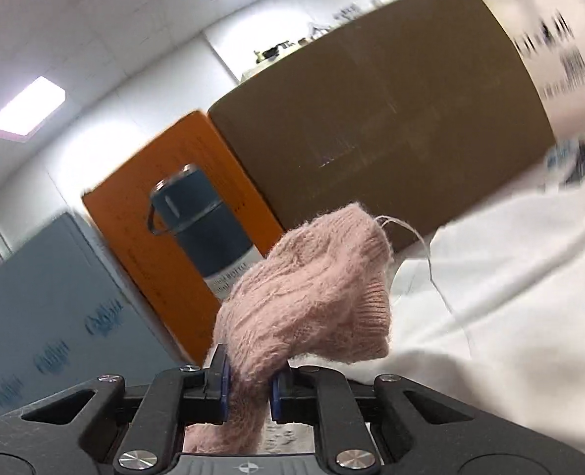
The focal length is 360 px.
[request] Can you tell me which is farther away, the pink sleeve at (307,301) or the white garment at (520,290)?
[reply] the white garment
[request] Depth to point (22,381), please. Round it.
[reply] 34 cm
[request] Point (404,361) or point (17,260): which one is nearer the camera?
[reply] point (404,361)
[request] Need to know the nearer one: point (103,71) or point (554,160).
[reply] point (554,160)
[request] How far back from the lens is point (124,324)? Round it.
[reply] 39 cm
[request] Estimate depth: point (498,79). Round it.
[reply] 41 cm
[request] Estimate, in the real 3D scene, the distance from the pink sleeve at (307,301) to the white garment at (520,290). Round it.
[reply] 19 cm
